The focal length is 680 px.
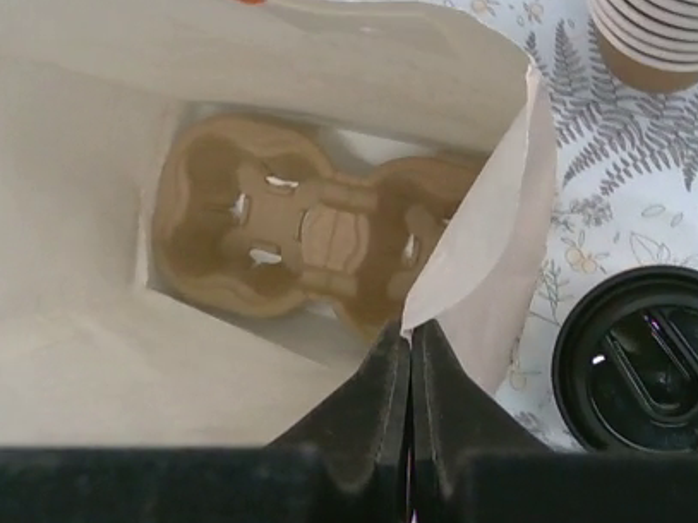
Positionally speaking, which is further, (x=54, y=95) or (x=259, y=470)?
(x=54, y=95)

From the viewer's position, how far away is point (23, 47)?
262 millimetres

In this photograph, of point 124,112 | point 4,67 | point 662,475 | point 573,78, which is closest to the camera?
point 662,475

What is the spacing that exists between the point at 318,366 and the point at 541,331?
0.12 metres

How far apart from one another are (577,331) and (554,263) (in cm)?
10.3

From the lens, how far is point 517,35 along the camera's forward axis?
15.02 inches

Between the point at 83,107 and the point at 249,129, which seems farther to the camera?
the point at 249,129

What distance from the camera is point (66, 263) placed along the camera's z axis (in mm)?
335

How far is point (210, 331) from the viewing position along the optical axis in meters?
0.37

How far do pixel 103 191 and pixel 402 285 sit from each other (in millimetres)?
158

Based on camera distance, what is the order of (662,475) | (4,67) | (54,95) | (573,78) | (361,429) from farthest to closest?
1. (573,78)
2. (54,95)
3. (4,67)
4. (361,429)
5. (662,475)

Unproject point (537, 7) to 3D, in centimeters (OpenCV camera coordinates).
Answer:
(10.9, -14.8, 37.9)

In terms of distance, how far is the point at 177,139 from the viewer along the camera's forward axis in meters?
0.38

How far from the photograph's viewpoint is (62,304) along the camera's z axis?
33.9cm

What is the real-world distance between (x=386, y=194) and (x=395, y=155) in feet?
0.08

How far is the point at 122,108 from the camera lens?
332 millimetres

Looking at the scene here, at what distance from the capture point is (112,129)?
334 mm

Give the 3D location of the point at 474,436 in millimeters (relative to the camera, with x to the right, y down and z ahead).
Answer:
(15, 21, 82)

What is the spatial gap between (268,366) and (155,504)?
0.33 metres

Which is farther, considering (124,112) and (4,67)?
(124,112)

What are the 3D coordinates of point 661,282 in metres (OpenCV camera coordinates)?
(0.128, 0.009, 0.264)

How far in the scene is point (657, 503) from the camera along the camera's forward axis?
31mm

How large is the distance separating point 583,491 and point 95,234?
346 mm
